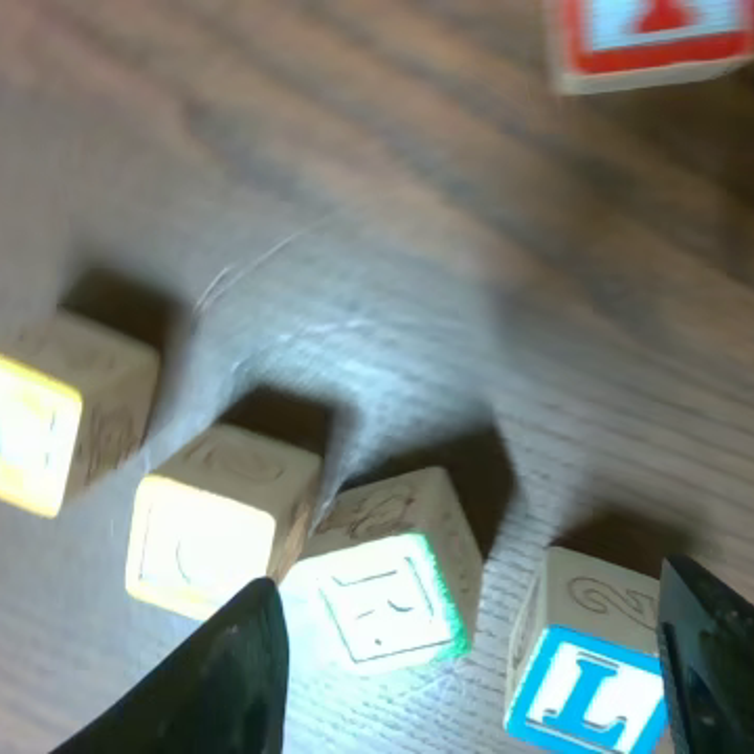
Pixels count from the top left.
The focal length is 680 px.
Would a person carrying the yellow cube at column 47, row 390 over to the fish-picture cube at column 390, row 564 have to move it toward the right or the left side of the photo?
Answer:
right
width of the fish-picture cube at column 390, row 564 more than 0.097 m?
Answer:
No.
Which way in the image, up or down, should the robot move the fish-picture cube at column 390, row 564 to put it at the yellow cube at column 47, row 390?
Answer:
up
